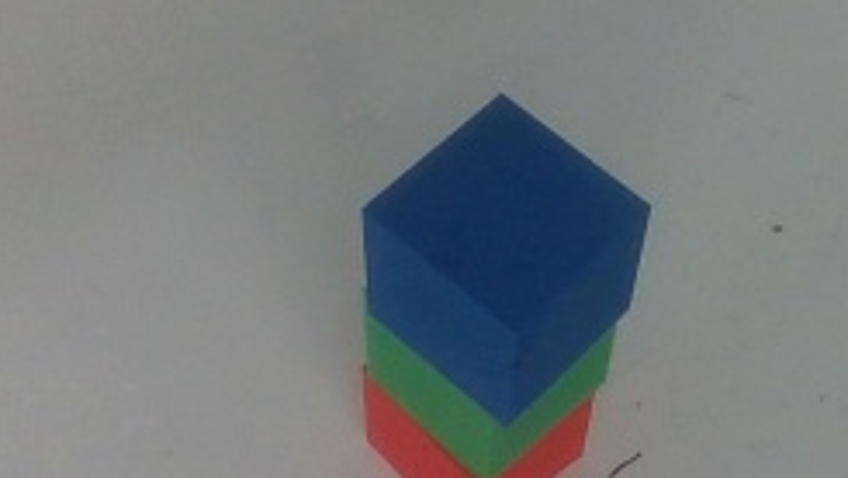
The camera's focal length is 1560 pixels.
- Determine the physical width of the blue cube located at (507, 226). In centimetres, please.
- 6.9 centimetres
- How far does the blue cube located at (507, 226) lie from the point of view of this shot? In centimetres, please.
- 38.8 centimetres
